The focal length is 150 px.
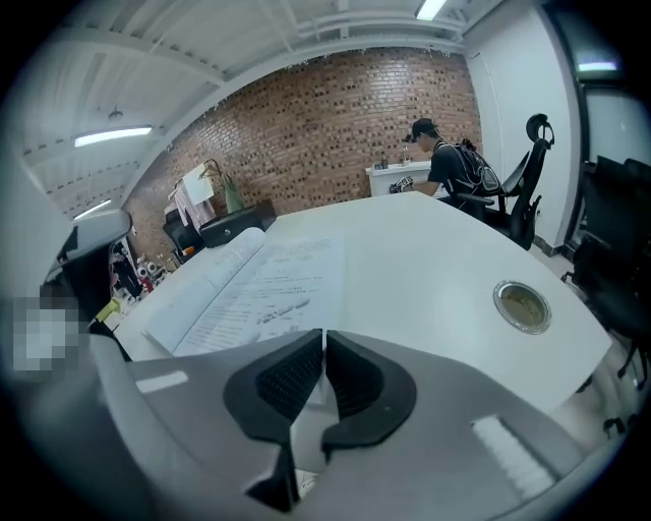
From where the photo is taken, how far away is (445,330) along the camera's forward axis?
0.094 meters

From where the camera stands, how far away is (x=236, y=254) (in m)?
0.241

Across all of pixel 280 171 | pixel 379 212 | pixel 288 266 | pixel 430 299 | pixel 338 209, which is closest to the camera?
pixel 430 299

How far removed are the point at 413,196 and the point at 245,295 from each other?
0.501 m

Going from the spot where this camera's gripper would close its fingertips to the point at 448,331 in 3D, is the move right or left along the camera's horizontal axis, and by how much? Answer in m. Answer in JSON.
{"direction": "right", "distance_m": 0.102}

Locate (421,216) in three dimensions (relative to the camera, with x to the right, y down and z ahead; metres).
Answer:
(0.201, -0.079, 0.284)

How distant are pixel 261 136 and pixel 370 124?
1.424 metres

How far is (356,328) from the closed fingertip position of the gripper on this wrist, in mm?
36

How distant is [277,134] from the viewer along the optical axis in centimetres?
166.8

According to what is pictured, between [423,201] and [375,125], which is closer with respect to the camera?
[423,201]

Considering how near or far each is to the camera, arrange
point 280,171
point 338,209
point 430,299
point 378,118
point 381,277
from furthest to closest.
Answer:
point 280,171 > point 378,118 > point 338,209 > point 381,277 > point 430,299

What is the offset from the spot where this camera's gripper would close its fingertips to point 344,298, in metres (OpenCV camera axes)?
(0.026, -0.008, 0.043)

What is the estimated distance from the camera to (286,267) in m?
0.227

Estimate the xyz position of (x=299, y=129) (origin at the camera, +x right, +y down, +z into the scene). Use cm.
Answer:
(-32.3, -158.5, 162.1)

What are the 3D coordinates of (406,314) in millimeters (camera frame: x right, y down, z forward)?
(69, 51, 116)

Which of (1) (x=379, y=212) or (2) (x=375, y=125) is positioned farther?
(2) (x=375, y=125)

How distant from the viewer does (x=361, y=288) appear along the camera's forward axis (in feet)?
0.513

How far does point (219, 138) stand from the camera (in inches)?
66.85

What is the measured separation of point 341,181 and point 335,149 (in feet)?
1.402

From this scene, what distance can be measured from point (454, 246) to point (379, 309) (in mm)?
148

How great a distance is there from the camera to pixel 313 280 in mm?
186

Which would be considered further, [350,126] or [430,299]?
[350,126]

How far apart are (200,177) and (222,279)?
2.156 meters

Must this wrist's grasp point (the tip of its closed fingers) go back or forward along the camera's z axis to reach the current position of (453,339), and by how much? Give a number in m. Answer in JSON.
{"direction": "back", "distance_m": 0.020}

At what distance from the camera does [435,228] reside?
227 mm

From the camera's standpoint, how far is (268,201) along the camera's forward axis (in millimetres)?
498

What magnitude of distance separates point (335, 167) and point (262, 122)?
1171 mm
